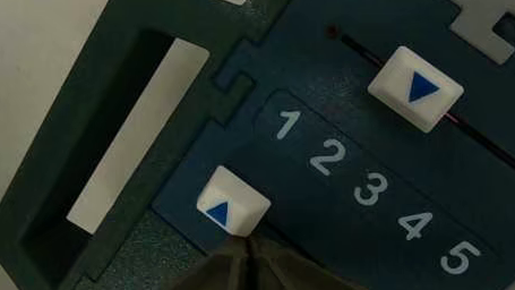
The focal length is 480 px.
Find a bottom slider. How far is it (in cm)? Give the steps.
Location: (232, 201)
Opposite edges: (206, 185), (259, 224)
Size in pixels = √((259 - 206)² + (224 - 185)²) = 66 px
True size ≈ 1.9 cm
Depth = focal length · true size / size in pixels = 480 · 1.9 / 66 = 13.8 cm
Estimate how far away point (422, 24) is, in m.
0.12
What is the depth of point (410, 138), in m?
0.13
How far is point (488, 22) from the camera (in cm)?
11.7
